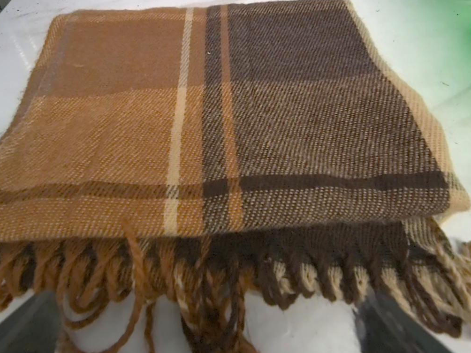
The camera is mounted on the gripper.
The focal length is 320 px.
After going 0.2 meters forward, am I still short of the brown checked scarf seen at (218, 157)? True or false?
False

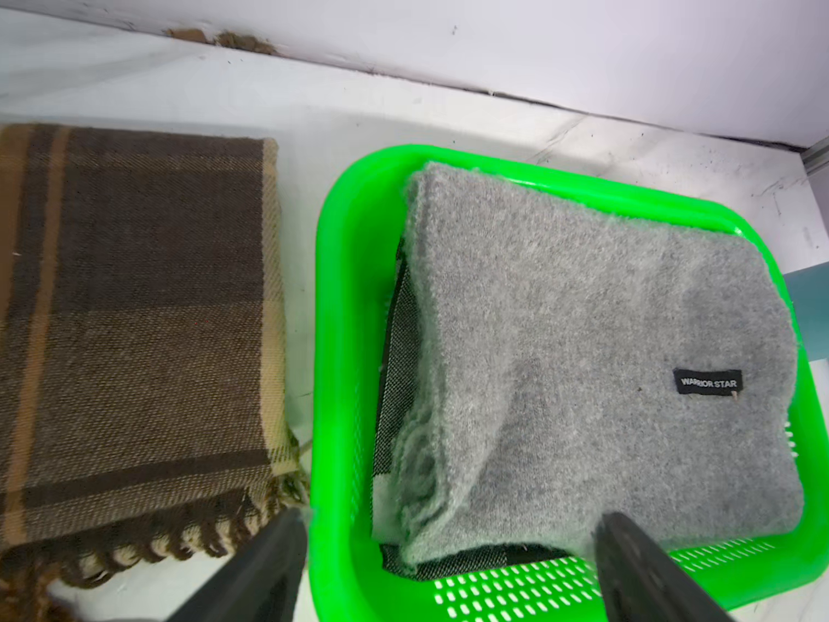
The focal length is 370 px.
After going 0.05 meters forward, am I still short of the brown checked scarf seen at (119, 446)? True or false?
True

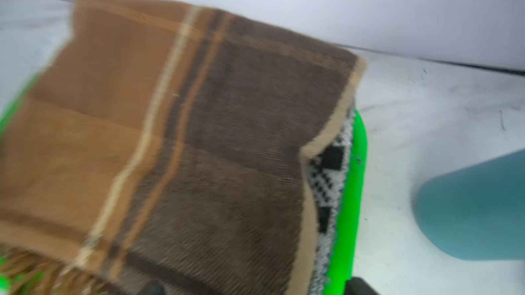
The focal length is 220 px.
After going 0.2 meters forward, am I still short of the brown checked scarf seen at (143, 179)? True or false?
False

